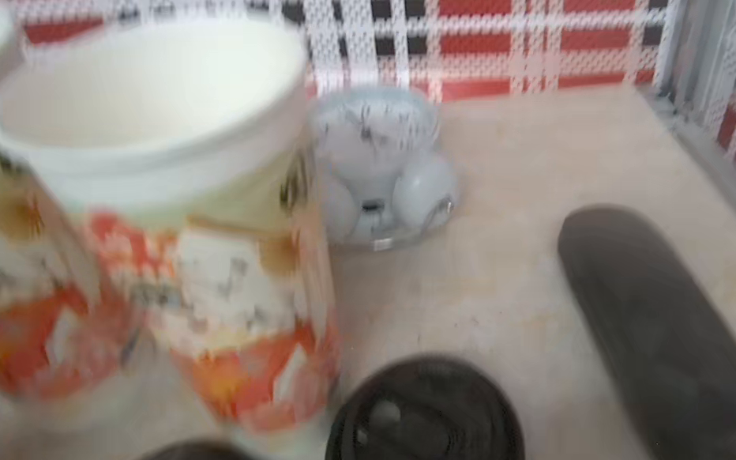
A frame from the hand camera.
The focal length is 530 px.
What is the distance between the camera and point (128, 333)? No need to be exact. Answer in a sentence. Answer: Looking through the camera, point (128, 333) is about 11 inches away.
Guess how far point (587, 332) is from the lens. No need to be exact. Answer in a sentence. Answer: The estimated depth of point (587, 332) from the camera is 11 inches.
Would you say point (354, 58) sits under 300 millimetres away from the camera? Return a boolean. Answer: False
